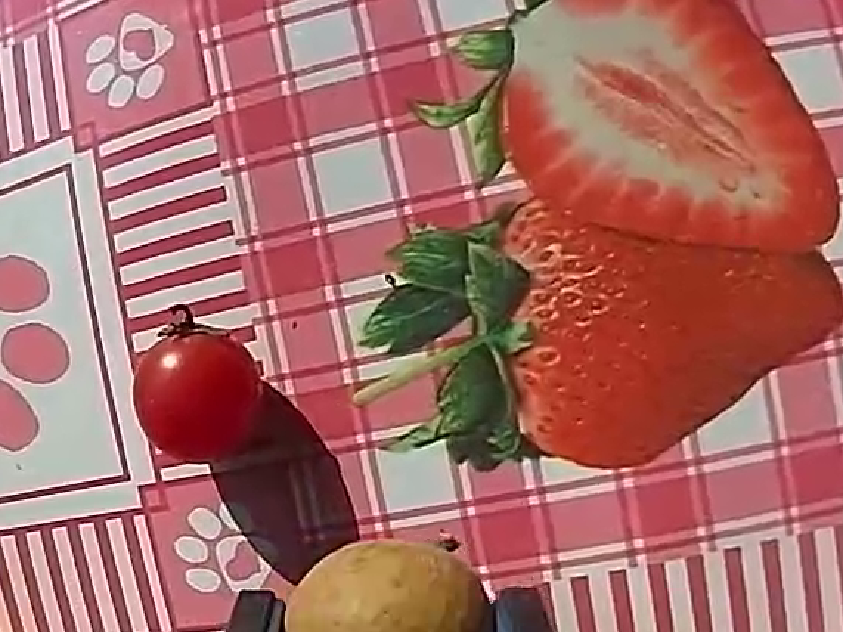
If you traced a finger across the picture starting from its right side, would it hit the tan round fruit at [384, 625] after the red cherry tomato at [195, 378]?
no
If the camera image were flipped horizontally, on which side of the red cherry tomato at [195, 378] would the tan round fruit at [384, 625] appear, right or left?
left
